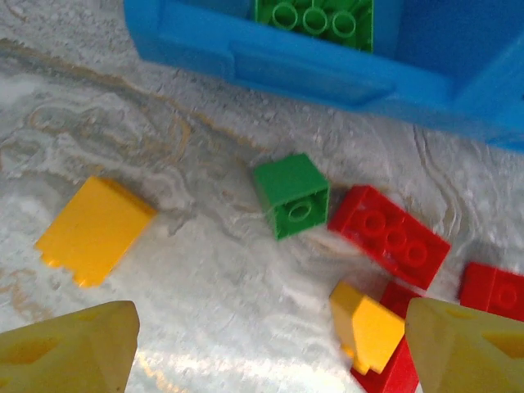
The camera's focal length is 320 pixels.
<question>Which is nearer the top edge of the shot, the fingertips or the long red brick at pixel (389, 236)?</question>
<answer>the long red brick at pixel (389, 236)</answer>
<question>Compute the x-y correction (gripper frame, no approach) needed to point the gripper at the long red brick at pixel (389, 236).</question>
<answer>6.7 cm to the right; 2.6 cm down</answer>
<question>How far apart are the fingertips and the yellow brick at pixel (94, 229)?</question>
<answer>about 9.1 cm</answer>
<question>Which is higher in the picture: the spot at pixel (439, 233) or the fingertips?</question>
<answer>the spot at pixel (439, 233)</answer>
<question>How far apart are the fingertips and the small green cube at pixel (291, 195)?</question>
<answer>about 7.4 cm</answer>
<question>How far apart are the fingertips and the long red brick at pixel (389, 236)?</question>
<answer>about 11.2 cm</answer>
